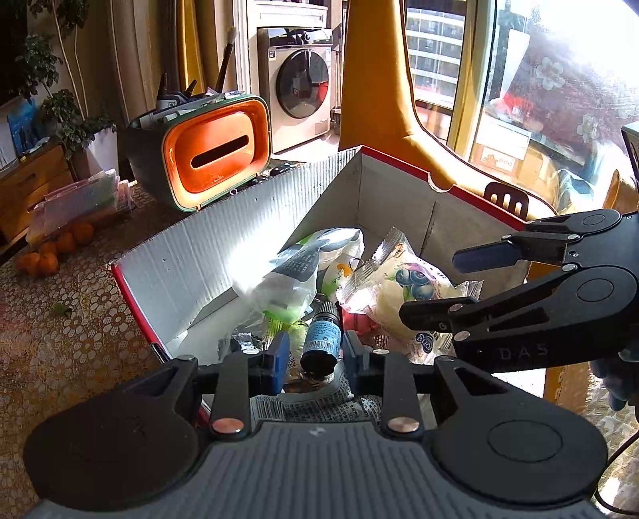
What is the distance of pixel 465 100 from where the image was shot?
2.612ft

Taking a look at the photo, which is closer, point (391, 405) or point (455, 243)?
point (391, 405)

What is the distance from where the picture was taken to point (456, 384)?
0.073 metres

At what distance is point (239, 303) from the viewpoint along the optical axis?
0.290 meters

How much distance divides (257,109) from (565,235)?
0.413m

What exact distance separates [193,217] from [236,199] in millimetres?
41

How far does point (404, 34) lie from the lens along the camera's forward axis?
1.557ft

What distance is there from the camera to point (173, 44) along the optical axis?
1.033 m

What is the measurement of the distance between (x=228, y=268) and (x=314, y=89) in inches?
76.65

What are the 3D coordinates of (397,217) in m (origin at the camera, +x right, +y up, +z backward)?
(0.093, 0.055, -0.330)

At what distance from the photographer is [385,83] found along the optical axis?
0.530 m

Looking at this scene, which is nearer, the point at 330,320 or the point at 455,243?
the point at 330,320

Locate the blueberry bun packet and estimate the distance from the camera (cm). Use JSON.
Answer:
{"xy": [403, 288], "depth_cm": 20.7}

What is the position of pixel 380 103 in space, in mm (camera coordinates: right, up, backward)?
(137, 344, -556)

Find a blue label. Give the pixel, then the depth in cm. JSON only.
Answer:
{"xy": [322, 339], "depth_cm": 19.3}

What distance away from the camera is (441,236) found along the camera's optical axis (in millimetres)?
295

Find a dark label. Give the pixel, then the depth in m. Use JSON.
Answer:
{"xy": [296, 268], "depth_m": 0.226}

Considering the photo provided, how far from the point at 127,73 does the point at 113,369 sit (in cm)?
159.4

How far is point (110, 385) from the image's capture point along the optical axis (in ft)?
0.715

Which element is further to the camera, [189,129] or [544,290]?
[189,129]
